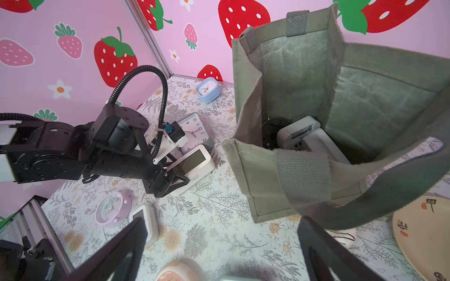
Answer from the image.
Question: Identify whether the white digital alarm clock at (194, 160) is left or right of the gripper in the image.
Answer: Confirmed: left.

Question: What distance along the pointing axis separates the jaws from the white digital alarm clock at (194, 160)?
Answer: 29.7 cm along the approach axis.

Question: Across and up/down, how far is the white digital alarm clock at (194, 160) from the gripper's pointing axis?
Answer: Go 7.8 cm left and 15.7 cm down.

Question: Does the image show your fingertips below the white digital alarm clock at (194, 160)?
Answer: Yes.

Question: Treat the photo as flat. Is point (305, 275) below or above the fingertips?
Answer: Point (305, 275) appears below the fingertips in the photo.

